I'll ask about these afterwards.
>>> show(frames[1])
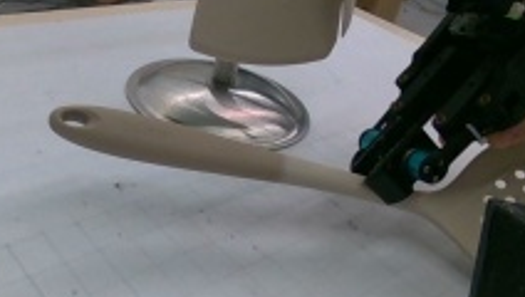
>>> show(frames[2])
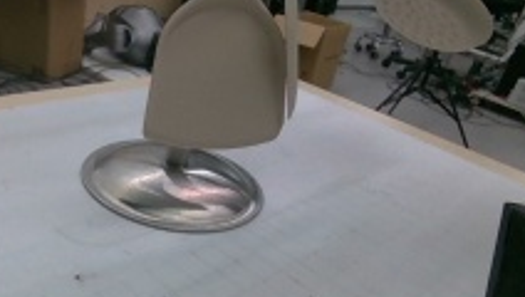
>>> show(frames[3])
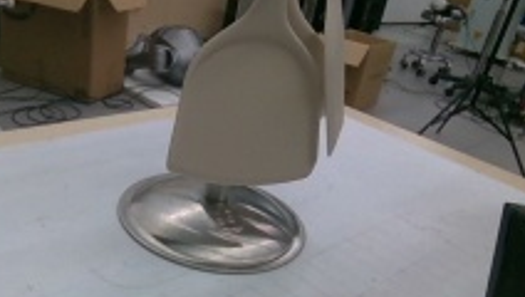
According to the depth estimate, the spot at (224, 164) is 33.9 centimetres from the camera.
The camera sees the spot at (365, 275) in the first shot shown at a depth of 30.7 centimetres.
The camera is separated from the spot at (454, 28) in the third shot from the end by 32.5 centimetres.
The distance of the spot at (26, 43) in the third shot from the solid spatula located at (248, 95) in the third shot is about 232.0 centimetres.
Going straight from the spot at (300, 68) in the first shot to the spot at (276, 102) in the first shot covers 10.6 centimetres.
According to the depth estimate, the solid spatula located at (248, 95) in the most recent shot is 33.3 centimetres from the camera.
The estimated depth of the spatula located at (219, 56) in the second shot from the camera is 34.4 centimetres.
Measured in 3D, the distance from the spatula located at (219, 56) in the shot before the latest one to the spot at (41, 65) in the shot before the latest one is 218.1 centimetres.
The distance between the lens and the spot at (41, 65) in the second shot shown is 228.3 centimetres.
